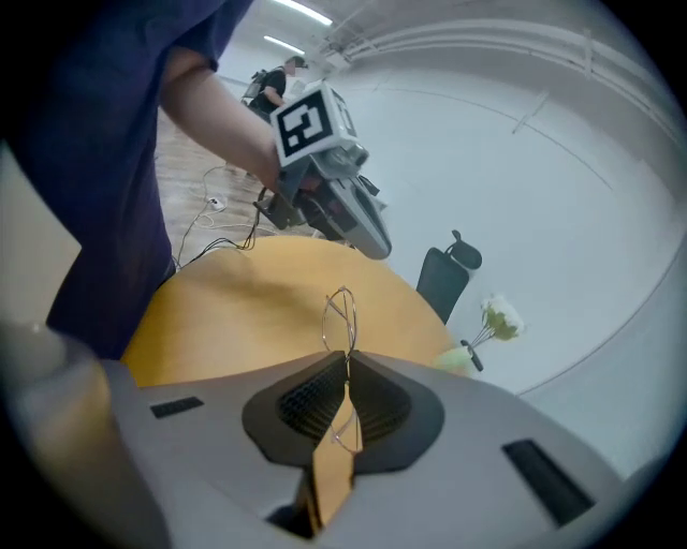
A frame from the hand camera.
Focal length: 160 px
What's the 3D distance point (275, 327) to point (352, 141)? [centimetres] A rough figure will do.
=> Around 33 cm, point to point.
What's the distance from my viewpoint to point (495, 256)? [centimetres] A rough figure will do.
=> I'd estimate 89 cm.
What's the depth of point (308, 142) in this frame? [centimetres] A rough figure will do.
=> It's 12 cm away.
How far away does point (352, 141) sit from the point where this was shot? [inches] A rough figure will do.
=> Point (352, 141) sits about 5 in away.
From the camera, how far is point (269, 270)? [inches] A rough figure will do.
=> Looks like 15 in.
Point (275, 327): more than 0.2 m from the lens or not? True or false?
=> true
